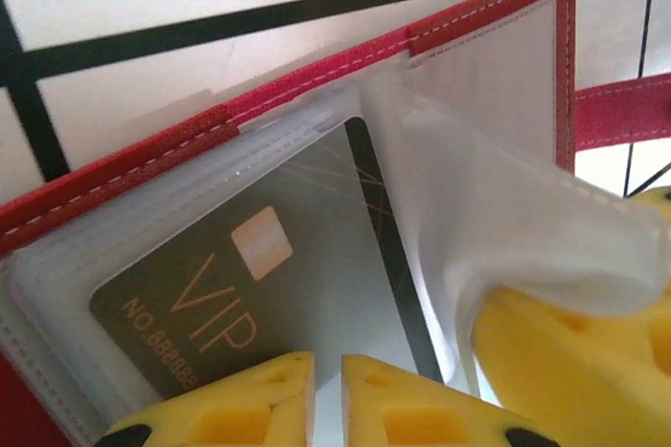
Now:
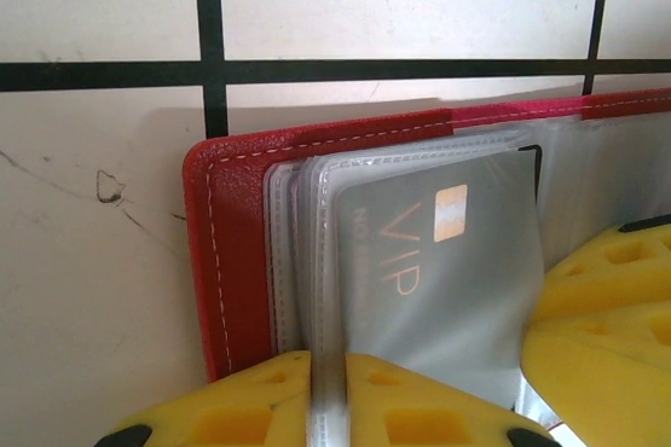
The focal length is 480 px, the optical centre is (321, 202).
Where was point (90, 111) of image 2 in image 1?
out of view
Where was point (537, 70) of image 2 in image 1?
out of view
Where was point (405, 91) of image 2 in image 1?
[269, 43]
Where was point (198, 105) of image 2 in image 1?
[7, 112]
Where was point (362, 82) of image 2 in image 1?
[213, 44]
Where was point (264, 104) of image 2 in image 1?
[94, 94]
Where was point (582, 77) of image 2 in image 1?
out of view
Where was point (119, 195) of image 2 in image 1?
out of view
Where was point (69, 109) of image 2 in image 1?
out of view
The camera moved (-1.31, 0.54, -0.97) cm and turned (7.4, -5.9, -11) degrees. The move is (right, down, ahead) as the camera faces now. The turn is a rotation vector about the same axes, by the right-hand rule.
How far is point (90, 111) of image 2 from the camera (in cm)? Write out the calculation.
Same point in image 1: out of view, so can't triangulate
Depth by eye: about 7.2 cm
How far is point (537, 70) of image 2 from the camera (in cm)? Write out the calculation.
Same point in image 1: out of view, so can't triangulate
Depth by eye: about 11.5 cm
